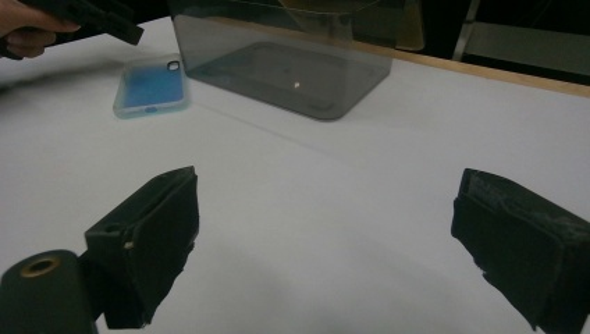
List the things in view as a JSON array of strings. ["gripper jaws", "phone case", "transparent container", "white tabletop", "hand", "dark handheld device"]
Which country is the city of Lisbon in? Portugal
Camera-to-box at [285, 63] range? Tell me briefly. Somewhere near 282 millimetres.
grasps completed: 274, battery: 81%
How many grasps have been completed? 274 grasps
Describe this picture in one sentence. Two dark gripper jaws reach over a white tabletop that holds a clear phone case with blue in it and a see-through grey container, with a hand holding a dark device at the top left.
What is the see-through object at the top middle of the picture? A grey transparent container
